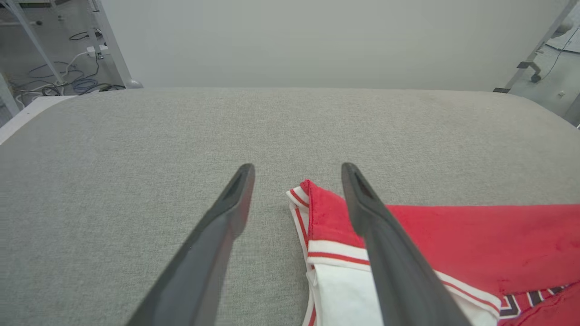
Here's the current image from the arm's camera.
From the camera, how far is the spot at column 487, row 102?
About 46.6 cm.

Would you say the spot at column 321, row 99 lies more than 20 cm from where the camera is?
Yep.

Can you tell how far the metal frame leg at column 111, row 45 is from the camera? Write 'None' for anything that's not in the picture.
About 55.8 cm.

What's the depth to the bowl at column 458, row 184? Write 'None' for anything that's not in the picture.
None

